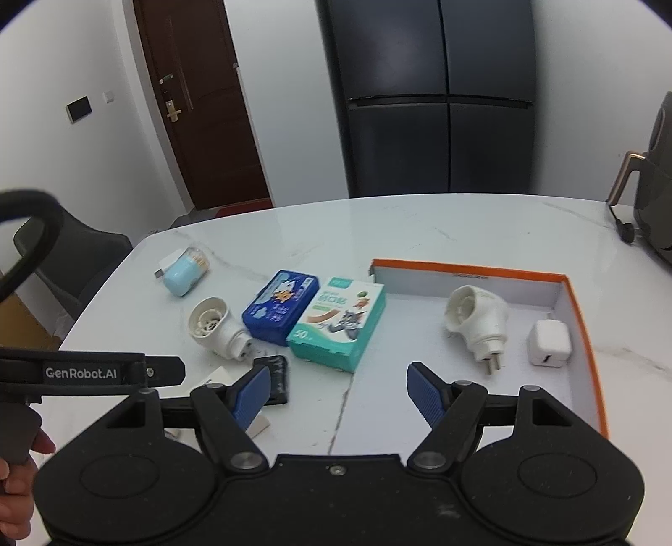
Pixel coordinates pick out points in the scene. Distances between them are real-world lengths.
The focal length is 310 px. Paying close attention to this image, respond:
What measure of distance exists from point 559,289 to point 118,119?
2.451 m

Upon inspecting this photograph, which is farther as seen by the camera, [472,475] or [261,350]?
[261,350]

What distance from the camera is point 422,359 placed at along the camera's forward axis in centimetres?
30.0

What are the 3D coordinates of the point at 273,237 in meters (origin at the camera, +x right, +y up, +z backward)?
(-0.111, 0.096, -0.519)

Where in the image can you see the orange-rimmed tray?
(578,321)

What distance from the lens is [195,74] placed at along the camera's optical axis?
165.5 centimetres

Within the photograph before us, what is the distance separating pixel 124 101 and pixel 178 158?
71.0 cm

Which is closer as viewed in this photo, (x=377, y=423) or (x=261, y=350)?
(x=377, y=423)

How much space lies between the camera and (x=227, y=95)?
1.773 metres

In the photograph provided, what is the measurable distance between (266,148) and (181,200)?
1422 mm

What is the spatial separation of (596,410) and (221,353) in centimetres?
36.5

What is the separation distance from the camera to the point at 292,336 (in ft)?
1.020

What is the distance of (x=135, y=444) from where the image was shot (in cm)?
5.3

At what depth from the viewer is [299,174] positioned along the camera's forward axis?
1277mm

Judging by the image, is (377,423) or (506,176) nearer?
(377,423)

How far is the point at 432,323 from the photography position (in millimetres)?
330

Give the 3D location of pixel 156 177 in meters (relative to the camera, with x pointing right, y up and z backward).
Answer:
(-1.410, 0.914, -2.021)

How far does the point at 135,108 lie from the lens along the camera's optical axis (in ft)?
5.427
